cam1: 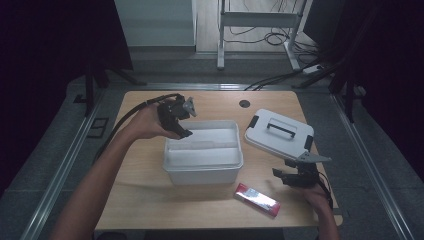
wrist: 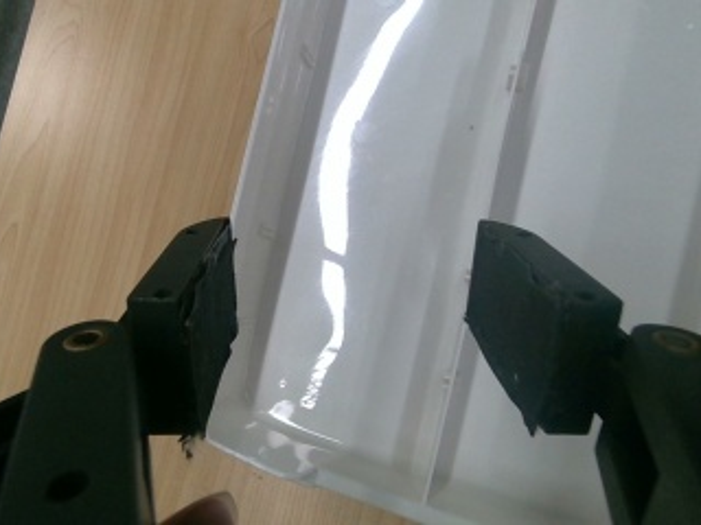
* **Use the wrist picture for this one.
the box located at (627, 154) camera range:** 16.4 cm
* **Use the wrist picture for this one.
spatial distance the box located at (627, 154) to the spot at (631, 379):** 11.9 cm
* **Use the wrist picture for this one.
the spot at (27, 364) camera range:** 35.2 cm
